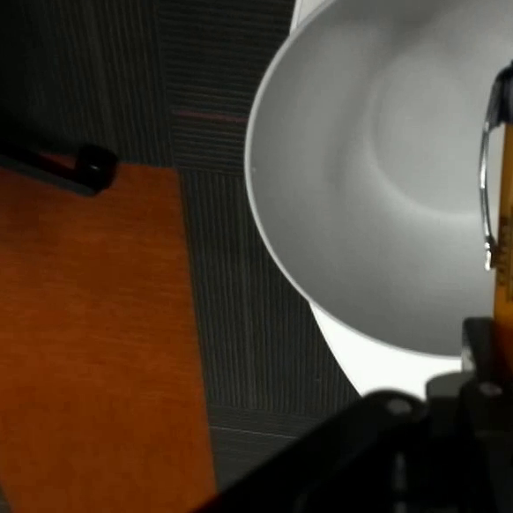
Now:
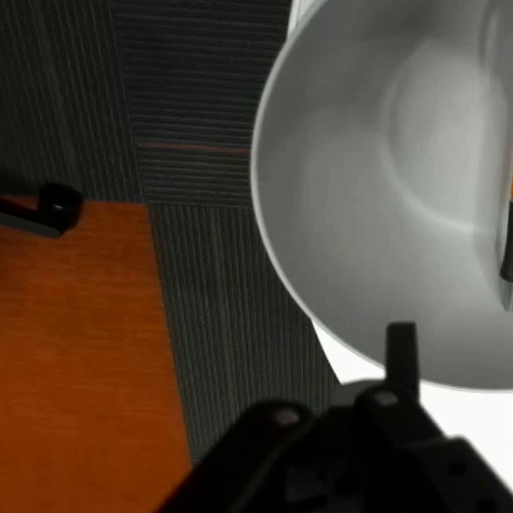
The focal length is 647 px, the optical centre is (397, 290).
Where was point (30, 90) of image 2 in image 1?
[73, 54]
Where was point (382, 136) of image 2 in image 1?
[367, 128]
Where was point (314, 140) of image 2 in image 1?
[303, 135]
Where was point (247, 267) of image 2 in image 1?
hidden
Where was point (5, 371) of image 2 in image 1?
[39, 320]
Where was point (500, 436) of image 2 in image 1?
hidden
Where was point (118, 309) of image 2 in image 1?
[146, 268]
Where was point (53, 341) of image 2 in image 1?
[84, 294]
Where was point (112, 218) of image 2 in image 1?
[144, 180]
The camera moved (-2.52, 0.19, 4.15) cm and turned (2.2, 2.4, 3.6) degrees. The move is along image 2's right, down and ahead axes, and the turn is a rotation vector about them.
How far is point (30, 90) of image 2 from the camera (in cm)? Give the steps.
Match in image 1: (73, 54)
Lens distortion: small
With the camera's turn undone = (73, 54) rotated by (-2.2, -2.4, -3.6) degrees = (29, 99)
Shift in y = 99 − 90 = 9 px, too small to triangulate
Estimated depth ≈ 101.9 cm
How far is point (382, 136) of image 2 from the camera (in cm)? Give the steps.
Match in image 1: (367, 128)
Lens distortion: small
With the camera's turn undone = (367, 128) rotated by (-2.2, -2.4, -3.6) degrees = (331, 157)
Shift in x = 331 − 382 = -51 px
Pixels from centre = 331 − 397 = -66 px
Depth = (focal length × move right − pixels from centre × move ahead) ÷ shift = (647 × (-2.52) − (-66) × 4.15) ÷ (-51) = (-1630.44 − (-273.9)) ÷ (-51) = -1356.54 ÷ (-51) = 26.6 cm
